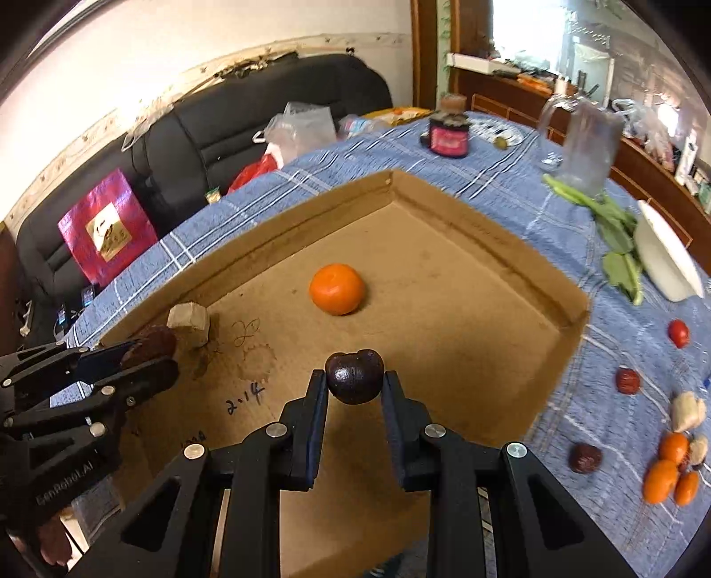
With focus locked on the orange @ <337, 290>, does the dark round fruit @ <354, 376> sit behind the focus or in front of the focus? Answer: in front of the focus
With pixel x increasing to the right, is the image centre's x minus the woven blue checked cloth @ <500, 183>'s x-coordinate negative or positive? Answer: negative
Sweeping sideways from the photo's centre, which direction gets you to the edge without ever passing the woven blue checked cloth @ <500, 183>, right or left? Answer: left
